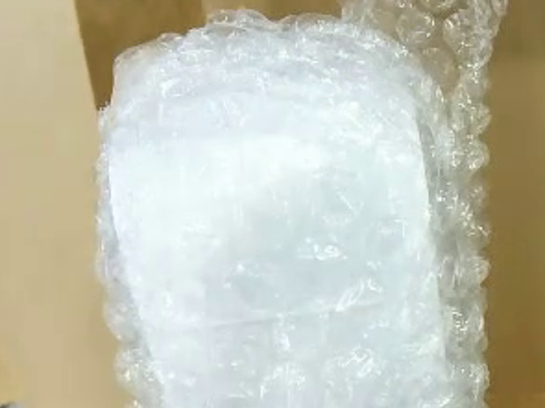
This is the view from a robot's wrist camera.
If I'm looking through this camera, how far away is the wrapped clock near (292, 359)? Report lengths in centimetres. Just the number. 10.0
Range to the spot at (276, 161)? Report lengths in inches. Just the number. 3.7
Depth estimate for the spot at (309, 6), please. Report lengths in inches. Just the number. 10.1
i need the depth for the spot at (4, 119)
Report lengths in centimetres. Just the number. 23.7
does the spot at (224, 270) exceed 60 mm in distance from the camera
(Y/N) Y
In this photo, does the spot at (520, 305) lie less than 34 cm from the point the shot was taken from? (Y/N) Y
